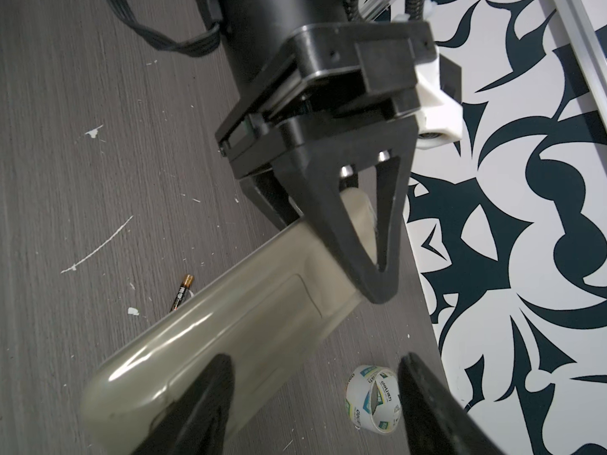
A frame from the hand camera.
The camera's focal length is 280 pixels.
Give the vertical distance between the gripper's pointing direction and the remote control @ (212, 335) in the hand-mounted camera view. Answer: Up: 6 mm
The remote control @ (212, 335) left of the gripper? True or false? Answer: True
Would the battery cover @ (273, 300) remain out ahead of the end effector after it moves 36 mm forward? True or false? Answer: False
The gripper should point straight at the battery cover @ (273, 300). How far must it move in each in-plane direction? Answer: Left: 16 mm; up: 8 mm
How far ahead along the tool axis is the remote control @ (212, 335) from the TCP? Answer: About 7 mm
